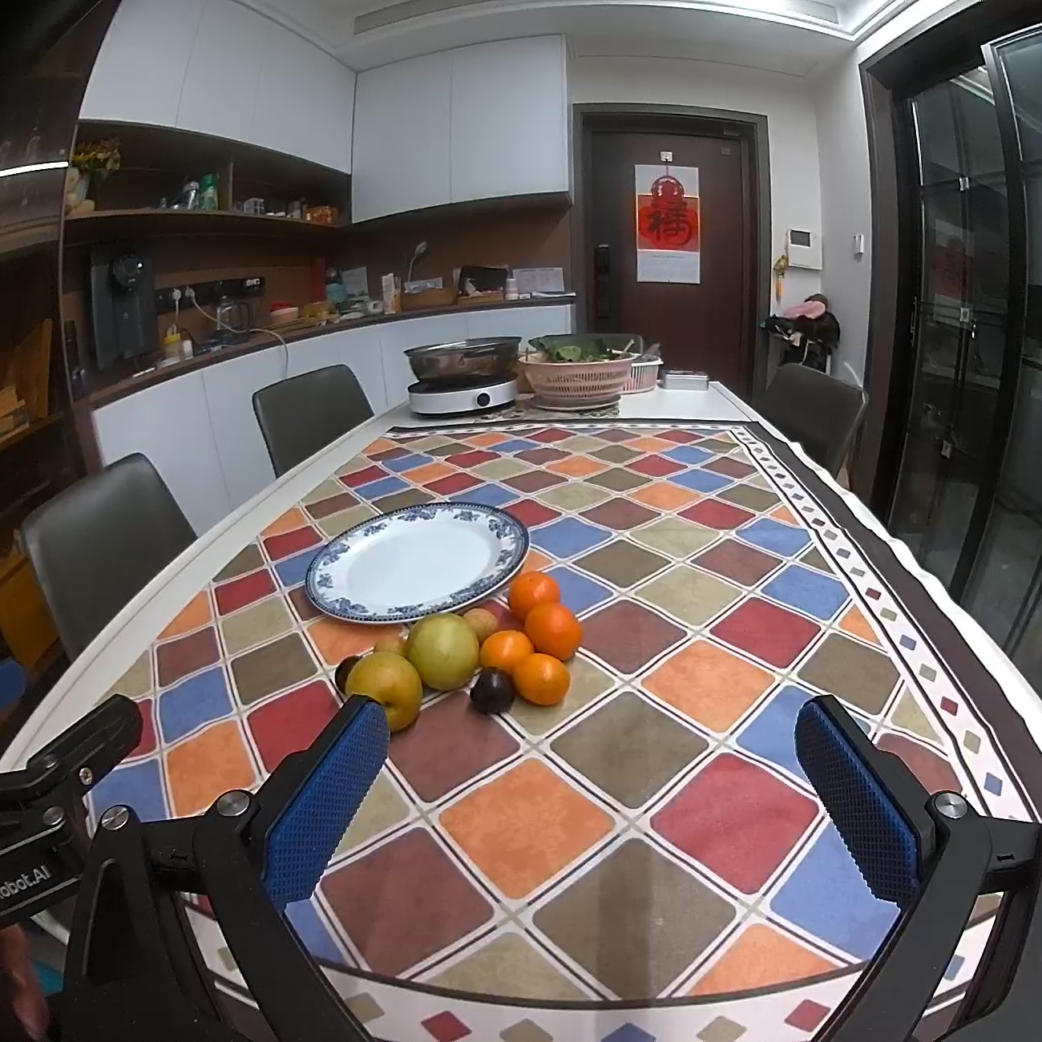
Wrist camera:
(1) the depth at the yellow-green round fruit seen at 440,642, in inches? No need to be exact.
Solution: The depth is 11 inches.
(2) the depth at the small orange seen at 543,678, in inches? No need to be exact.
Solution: The depth is 11 inches.
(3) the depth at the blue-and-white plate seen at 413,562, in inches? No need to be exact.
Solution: The depth is 18 inches.
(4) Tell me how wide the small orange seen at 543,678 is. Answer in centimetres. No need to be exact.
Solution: About 3 centimetres across.
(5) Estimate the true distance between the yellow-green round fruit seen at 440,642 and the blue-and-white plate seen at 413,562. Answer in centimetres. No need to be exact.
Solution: Straight line: 19 centimetres.
